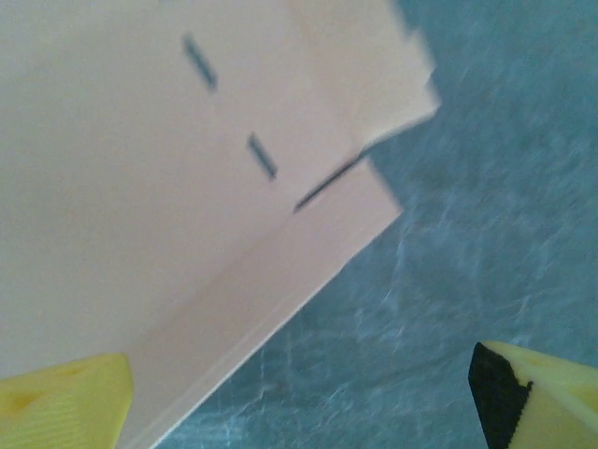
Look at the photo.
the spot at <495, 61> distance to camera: 0.228 m
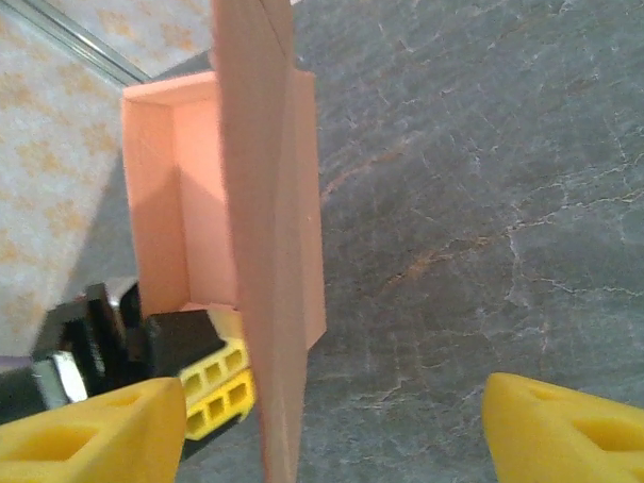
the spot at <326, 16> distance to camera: 0.454 m
